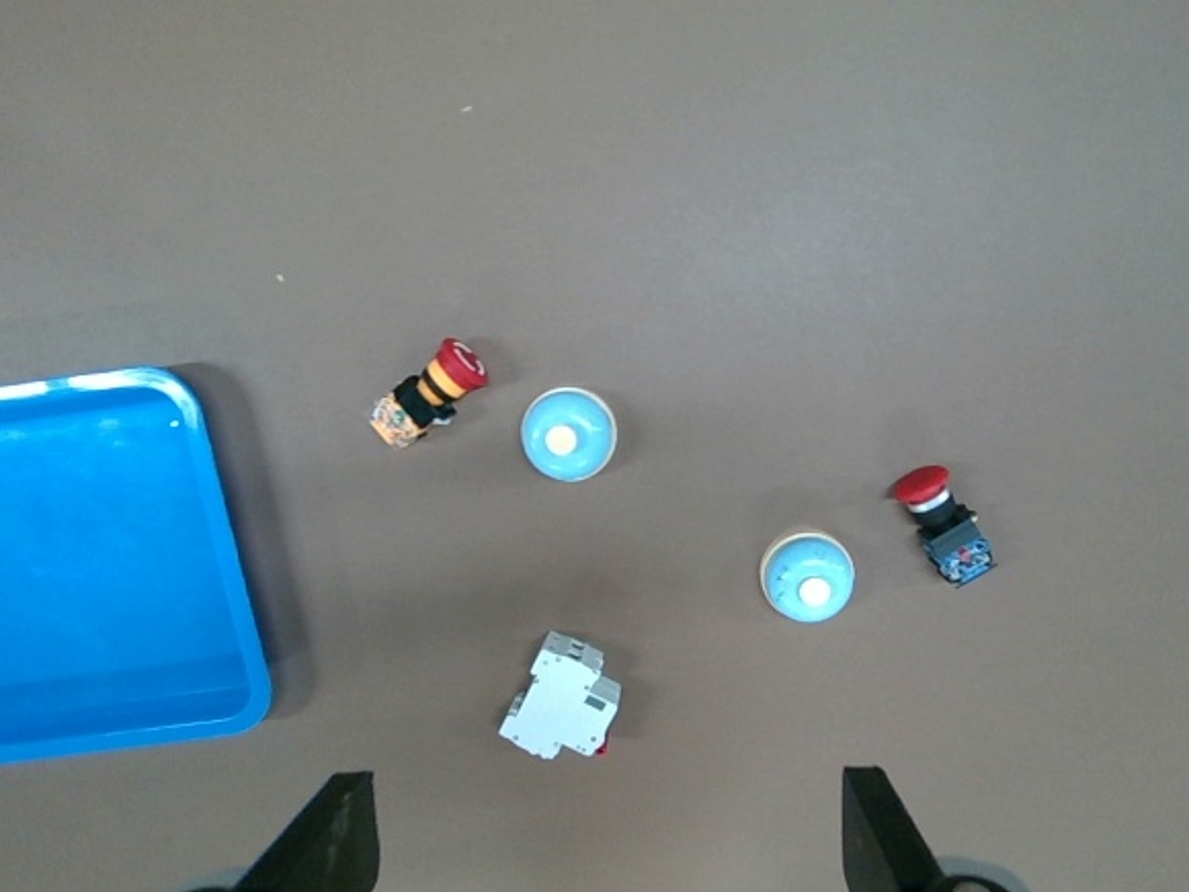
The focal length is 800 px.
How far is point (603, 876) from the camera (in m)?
0.617
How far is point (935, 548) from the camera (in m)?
0.525
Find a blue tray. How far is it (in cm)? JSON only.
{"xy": [130, 640], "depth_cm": 58.3}
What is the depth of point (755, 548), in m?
0.559
